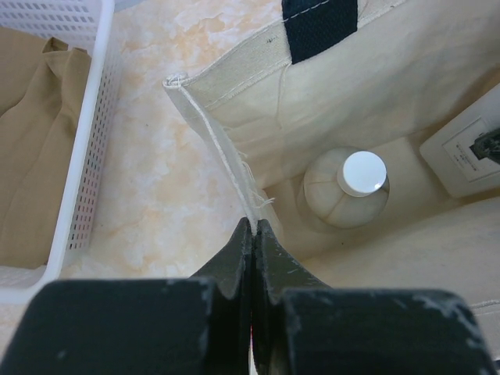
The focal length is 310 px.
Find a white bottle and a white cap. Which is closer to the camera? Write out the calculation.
White bottle: at (344, 193), depth ≈ 23.3 cm
White cap: at (362, 175), depth ≈ 21.1 cm
Depths: 21.1 < 23.3
Closer to the camera: white cap
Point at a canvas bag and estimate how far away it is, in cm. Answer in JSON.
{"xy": [365, 74], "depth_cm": 22.0}
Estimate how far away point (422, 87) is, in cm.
28.0
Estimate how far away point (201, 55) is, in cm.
42.1
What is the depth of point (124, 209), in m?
0.39
